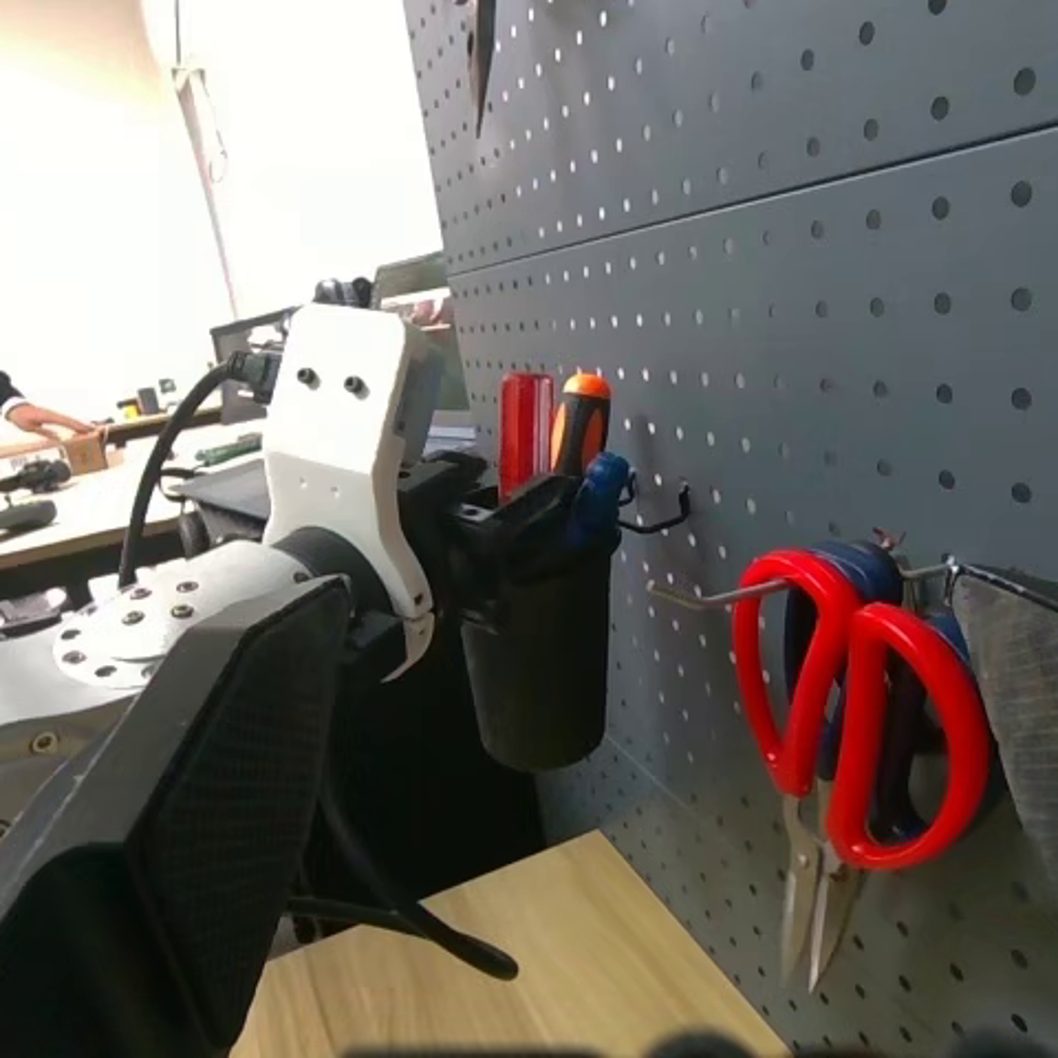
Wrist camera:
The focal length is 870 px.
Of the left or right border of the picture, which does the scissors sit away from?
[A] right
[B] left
B

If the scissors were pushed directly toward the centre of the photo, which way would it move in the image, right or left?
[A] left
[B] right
A

